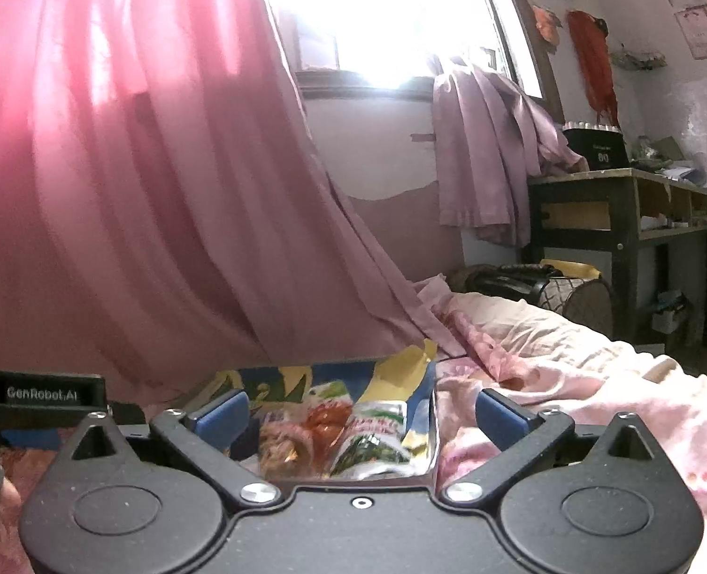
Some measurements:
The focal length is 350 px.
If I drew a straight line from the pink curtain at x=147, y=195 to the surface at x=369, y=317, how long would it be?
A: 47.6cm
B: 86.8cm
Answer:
A: 47.6cm
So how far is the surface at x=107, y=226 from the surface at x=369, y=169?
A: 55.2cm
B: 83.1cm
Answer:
A: 55.2cm
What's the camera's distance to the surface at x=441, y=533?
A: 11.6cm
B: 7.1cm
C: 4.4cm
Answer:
C: 4.4cm
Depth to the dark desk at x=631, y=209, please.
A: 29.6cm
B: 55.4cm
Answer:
B: 55.4cm
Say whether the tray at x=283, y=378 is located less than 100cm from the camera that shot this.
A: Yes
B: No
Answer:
A: Yes
